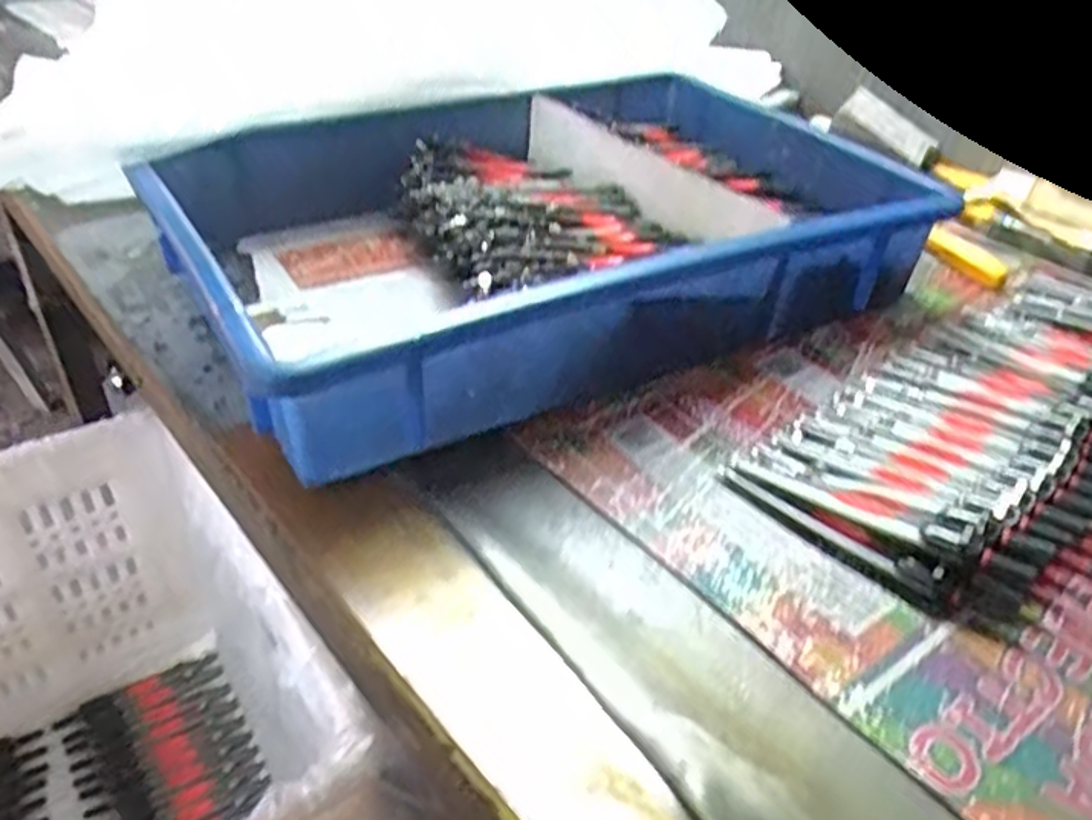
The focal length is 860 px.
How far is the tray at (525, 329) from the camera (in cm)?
51.4
